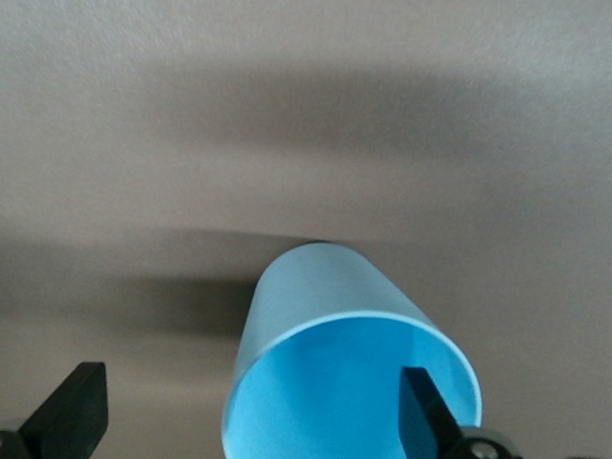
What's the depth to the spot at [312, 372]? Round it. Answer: 22 centimetres
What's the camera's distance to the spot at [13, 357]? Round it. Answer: 22 centimetres
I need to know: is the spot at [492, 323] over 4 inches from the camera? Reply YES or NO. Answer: YES
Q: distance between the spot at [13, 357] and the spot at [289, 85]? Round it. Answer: 17 centimetres
